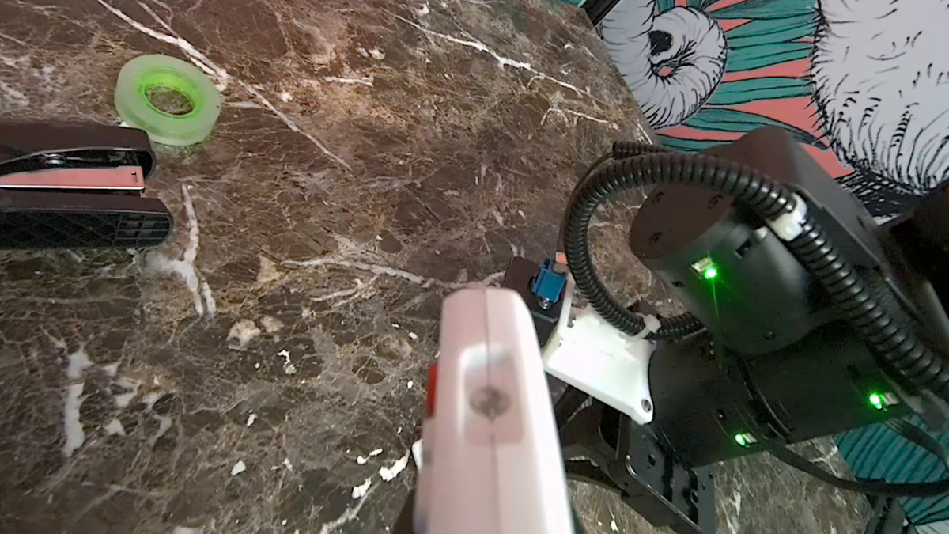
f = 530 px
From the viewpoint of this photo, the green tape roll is 29.3 cm away.
